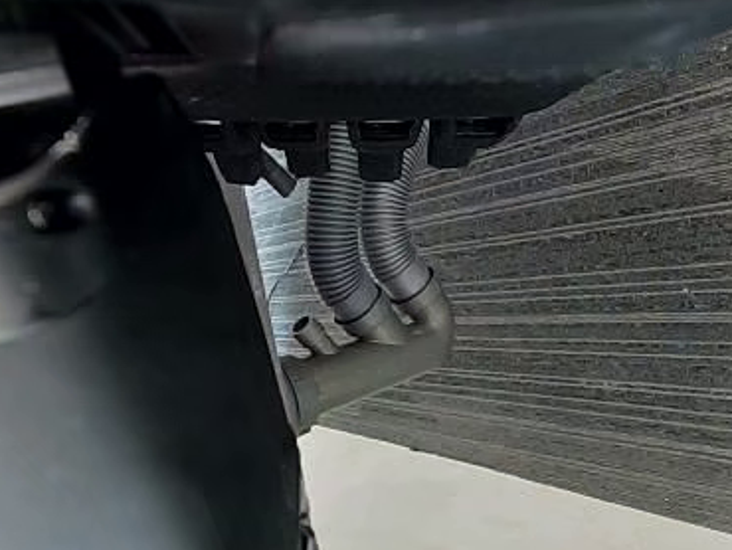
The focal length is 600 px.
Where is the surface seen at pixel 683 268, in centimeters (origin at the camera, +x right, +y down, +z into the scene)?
(34.2, -0.6, 66.4)

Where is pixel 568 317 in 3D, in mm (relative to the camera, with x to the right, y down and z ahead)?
(259, 57, 782)

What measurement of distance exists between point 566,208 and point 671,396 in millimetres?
250

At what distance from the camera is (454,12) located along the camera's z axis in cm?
5.5

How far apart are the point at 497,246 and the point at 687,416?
30.9 cm

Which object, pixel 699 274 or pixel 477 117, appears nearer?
pixel 477 117

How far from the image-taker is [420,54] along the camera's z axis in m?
0.062

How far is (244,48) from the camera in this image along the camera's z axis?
6.4 centimetres

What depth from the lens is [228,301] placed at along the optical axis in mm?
65

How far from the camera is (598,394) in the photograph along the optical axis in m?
0.771

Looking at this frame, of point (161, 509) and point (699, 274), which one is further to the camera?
point (699, 274)

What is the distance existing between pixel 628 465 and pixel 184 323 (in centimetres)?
81.5

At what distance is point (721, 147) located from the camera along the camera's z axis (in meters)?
0.613

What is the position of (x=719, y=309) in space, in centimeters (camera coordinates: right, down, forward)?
(37.0, 3.8, 64.6)

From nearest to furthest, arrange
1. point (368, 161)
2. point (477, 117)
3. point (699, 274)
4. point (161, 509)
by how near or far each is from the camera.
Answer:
point (161, 509) → point (477, 117) → point (368, 161) → point (699, 274)

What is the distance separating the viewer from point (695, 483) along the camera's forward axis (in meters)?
0.699

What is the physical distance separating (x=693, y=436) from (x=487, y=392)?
286 millimetres

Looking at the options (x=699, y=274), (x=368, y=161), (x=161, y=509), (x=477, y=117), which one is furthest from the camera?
(x=699, y=274)

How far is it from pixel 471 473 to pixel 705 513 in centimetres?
30.0

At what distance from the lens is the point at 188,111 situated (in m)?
0.079

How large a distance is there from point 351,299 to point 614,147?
42.7cm

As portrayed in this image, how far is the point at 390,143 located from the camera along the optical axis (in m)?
0.110

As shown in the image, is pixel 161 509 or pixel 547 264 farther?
pixel 547 264
